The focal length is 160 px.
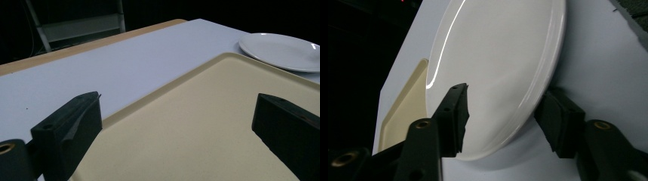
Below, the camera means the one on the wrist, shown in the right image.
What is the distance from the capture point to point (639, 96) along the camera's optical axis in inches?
2.93

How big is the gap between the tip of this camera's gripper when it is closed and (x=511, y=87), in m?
0.022

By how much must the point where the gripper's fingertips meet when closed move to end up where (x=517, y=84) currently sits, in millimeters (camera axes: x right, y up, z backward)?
(14, 11, -13)

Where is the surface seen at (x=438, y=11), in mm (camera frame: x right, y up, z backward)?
(-96, 156, -320)

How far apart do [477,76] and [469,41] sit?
0.050m

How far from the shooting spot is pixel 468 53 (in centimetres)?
19.0

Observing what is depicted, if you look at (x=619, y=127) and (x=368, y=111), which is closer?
(x=619, y=127)

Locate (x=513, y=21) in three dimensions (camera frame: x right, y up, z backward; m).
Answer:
(0.022, 0.060, -0.143)

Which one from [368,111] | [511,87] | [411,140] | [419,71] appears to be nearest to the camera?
[411,140]

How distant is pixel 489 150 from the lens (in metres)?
0.113

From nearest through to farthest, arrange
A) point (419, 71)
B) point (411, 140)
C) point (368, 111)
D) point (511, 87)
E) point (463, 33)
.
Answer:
point (411, 140) → point (511, 87) → point (463, 33) → point (419, 71) → point (368, 111)

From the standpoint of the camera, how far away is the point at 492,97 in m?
0.145

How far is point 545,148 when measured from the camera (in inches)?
4.10

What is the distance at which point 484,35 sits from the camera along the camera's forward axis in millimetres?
173

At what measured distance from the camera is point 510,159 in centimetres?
12.4

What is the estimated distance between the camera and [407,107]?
34.9 centimetres

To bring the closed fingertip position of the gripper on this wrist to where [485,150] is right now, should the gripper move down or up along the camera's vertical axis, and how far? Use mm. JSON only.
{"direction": "down", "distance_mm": 37}

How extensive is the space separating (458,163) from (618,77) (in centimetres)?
15.6

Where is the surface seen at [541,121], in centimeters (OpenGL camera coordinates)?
(2.9, -1.7, -8.8)

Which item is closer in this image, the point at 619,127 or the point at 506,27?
the point at 619,127

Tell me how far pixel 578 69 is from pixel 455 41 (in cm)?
16.4

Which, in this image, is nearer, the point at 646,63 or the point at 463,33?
the point at 646,63

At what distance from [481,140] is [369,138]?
1.287m

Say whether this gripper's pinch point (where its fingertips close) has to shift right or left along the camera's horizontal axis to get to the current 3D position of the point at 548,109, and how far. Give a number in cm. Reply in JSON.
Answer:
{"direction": "right", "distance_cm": 2.1}

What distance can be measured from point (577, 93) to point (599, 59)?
22 millimetres

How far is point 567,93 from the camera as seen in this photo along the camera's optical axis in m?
0.100

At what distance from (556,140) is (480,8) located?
169 mm
